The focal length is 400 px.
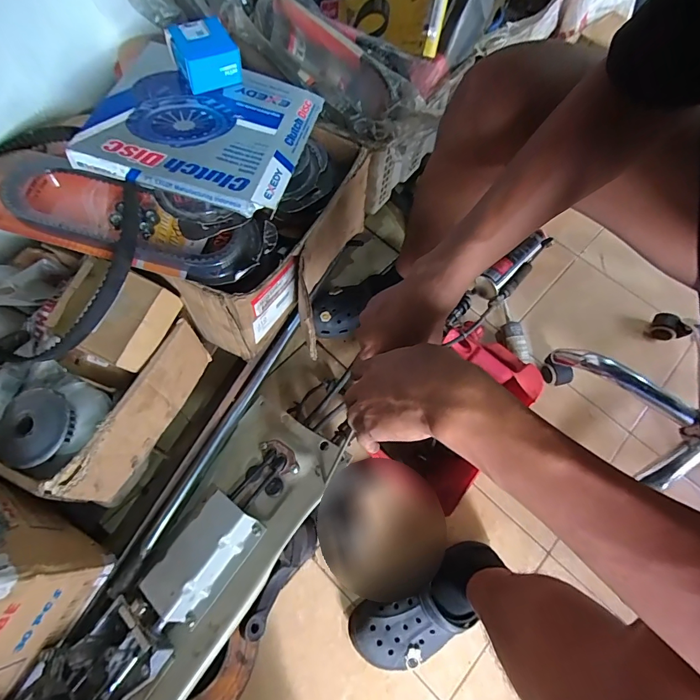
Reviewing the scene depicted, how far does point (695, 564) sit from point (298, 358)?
2.346ft

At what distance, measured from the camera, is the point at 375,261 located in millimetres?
968

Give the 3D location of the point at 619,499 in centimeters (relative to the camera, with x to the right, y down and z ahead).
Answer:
(14.0, 7.8, 21.8)

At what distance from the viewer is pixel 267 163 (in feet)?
1.777

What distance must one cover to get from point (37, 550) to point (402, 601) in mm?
514

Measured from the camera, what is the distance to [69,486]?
493 mm

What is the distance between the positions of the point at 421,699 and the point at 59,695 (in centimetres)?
51.9

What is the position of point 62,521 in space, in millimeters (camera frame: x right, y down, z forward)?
(-398, 237, 530)

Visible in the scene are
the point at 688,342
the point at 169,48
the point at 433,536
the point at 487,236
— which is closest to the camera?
the point at 487,236

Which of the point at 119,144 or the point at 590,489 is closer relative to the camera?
the point at 590,489

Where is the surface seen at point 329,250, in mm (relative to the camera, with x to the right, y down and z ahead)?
(-40, -178, 712)

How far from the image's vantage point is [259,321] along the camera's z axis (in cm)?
63.5

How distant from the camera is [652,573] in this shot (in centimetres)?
20.4

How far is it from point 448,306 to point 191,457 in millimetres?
501

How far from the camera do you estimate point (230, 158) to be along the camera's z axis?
536 millimetres

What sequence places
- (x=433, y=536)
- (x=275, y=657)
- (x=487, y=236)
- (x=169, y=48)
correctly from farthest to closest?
1. (x=433, y=536)
2. (x=275, y=657)
3. (x=169, y=48)
4. (x=487, y=236)

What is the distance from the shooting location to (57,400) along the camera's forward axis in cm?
51.5

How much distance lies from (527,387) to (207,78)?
743 millimetres

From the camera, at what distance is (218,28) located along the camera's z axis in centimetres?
56.9

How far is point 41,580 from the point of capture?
0.423 metres

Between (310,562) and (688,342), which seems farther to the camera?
(688,342)

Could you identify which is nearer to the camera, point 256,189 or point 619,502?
point 619,502

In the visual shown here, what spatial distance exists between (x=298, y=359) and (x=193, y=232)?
0.372 meters
